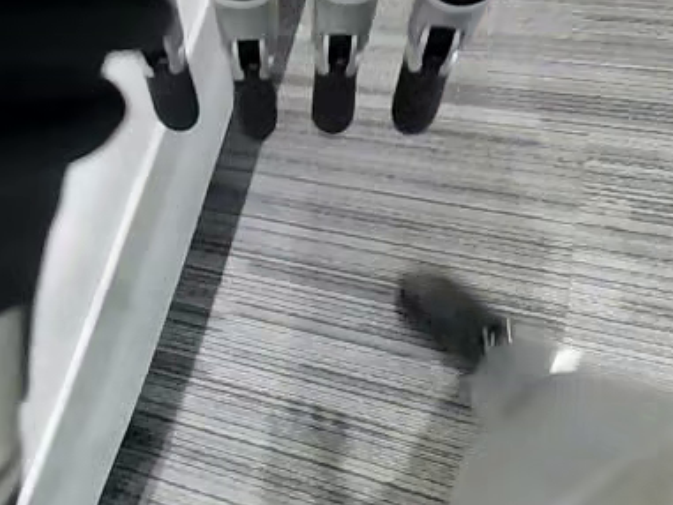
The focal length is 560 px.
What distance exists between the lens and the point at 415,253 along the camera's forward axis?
58.4 centimetres

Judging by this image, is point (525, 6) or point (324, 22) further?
point (525, 6)

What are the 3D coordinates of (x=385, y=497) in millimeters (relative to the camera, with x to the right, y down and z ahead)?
(43, 221, 520)

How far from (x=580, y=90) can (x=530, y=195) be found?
133mm

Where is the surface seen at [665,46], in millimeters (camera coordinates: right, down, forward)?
(349, -221, 621)

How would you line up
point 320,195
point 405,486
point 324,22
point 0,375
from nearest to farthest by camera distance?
point 0,375
point 324,22
point 405,486
point 320,195

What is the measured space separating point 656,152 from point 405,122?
0.512m

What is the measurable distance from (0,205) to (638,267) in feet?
1.952

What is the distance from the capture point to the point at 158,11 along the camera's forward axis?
0.064 m

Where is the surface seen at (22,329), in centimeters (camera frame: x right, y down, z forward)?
(-4.4, 1.1, 7.6)

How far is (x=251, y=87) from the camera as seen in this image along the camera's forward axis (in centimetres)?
17.3

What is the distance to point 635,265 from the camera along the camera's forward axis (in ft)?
1.833

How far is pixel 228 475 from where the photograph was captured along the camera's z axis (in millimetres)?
541

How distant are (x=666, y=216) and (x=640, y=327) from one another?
115 mm

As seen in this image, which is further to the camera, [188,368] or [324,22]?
[188,368]

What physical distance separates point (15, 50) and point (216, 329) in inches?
21.65

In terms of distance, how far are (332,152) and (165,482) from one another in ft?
1.274

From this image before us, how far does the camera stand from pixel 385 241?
59.2 centimetres

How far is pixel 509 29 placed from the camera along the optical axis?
0.651m

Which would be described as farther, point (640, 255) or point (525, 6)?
point (525, 6)

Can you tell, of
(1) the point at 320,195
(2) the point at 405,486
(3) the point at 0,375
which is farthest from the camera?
(1) the point at 320,195

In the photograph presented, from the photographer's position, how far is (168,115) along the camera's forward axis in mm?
202

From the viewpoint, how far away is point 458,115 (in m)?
0.627
